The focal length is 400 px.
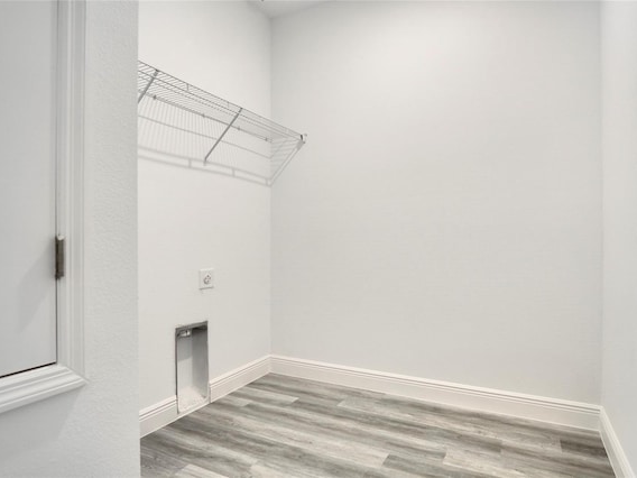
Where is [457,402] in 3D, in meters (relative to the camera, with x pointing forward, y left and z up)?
(2.28, -0.79, -0.93)

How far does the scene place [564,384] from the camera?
206 cm

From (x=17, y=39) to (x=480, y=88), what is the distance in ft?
7.12

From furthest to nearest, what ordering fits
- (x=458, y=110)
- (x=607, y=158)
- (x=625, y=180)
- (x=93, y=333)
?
(x=458, y=110) → (x=607, y=158) → (x=625, y=180) → (x=93, y=333)

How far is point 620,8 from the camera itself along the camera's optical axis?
5.34 feet

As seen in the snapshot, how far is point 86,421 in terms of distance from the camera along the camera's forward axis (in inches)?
30.7

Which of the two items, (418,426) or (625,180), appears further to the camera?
(418,426)

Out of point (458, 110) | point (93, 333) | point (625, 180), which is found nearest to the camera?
point (93, 333)

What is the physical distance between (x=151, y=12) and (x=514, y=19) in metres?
1.88

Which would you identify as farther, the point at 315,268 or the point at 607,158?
the point at 315,268

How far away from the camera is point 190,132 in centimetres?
221

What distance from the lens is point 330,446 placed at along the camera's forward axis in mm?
1836

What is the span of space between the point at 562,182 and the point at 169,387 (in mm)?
2291

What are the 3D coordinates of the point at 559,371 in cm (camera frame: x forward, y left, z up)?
(207, -124, -69)

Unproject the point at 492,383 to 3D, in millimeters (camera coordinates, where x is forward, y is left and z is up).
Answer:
(2207, -961, -794)

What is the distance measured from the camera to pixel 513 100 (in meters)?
2.17

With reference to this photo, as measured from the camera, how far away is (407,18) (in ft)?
8.00

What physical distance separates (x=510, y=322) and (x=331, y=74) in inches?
74.4

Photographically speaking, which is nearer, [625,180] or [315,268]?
[625,180]

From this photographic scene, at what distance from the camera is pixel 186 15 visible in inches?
85.2

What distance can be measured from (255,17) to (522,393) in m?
2.85

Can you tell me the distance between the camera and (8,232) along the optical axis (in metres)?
0.68

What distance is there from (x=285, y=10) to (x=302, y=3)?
142 mm
